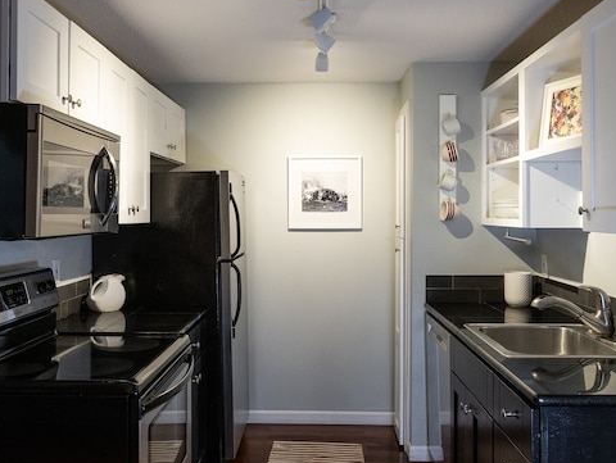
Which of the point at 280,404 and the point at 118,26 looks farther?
the point at 280,404

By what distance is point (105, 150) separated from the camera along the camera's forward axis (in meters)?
2.27

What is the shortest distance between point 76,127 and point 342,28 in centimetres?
140

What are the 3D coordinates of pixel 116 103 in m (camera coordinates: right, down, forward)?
(-0.91, -0.61, 2.72)

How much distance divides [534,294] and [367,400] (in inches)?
54.0

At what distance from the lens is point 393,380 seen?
13.2 ft

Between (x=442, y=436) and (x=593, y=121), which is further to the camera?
(x=442, y=436)

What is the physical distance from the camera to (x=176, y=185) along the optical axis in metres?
3.22

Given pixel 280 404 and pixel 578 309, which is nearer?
pixel 578 309

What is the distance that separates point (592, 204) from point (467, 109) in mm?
1556

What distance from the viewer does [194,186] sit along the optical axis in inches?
126

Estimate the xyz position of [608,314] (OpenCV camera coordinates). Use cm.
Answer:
(125, 35, 244)

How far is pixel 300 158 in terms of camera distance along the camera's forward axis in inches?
157

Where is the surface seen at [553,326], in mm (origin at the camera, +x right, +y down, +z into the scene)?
(1150, 443, 2743)

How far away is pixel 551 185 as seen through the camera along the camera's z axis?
265 cm

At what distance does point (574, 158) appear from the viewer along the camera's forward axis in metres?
2.57

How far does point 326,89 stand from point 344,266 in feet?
4.03

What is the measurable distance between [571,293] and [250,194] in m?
2.10

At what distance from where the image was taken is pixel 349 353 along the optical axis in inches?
158

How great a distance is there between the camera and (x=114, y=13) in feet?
8.51

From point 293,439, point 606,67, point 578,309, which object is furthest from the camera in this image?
point 293,439

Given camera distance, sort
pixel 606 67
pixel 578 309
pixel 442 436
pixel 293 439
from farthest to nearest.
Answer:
pixel 293 439 > pixel 442 436 > pixel 578 309 > pixel 606 67

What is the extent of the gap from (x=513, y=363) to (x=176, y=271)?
187 cm
